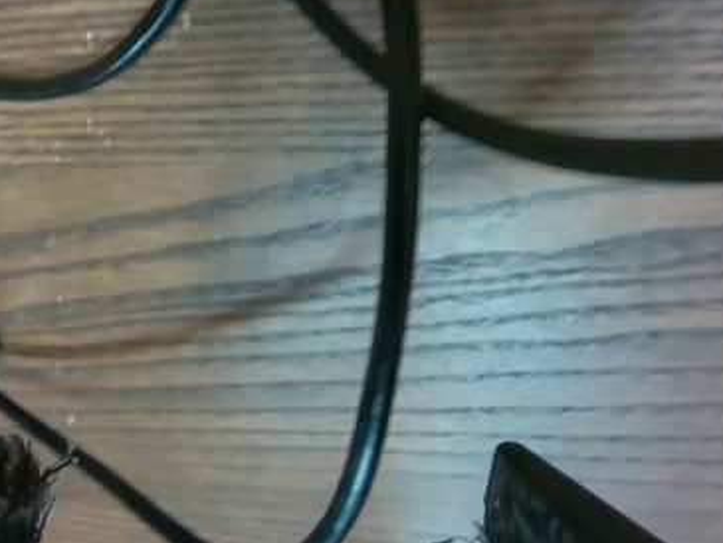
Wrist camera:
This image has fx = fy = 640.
[request] Which lies at a shorter distance from the camera: the surface at (426, 238) or the surface at (183, 375)?
[reply] surface at (426, 238)
[request] Which lies at a shorter distance from the camera: the surface at (2, 133) or the surface at (660, 14)?
[reply] surface at (660, 14)
[request] Which lies at a shorter distance from the camera: the surface at (561, 322) or the surface at (712, 163)?
[reply] surface at (712, 163)
